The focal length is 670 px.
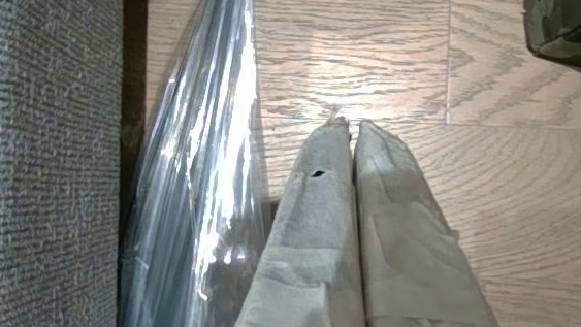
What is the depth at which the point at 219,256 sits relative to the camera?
537 mm

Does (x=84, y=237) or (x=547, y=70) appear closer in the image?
(x=84, y=237)

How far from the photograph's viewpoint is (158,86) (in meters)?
0.568

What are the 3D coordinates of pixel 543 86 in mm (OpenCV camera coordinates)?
(219, -67, 582)

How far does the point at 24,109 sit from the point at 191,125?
25.5 cm

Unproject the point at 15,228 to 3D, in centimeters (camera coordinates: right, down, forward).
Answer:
(-12.1, 2.9, 29.2)

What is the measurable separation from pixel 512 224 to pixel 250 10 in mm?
295

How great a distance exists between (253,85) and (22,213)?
0.937 ft

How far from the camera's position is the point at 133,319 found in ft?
1.742

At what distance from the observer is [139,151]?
553 mm

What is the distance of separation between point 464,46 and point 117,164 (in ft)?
1.033

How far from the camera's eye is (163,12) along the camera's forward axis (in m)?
0.565

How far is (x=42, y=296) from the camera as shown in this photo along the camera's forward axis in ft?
1.101

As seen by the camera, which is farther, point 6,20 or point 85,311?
point 85,311

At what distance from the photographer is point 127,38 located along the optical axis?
56.6 cm

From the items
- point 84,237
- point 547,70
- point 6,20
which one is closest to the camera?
point 6,20

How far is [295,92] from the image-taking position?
58.2 cm

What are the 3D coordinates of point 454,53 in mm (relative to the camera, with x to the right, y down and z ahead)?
(141, -95, 580)

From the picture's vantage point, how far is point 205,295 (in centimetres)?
53.1

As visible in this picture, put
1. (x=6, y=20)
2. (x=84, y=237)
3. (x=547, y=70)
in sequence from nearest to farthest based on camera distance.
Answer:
(x=6, y=20), (x=84, y=237), (x=547, y=70)
